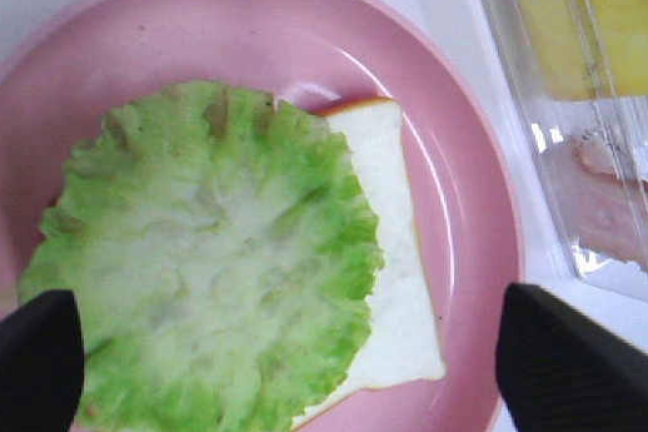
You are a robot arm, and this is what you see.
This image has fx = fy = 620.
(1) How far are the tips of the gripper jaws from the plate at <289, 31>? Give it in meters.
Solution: 0.127 meters in a straight line.
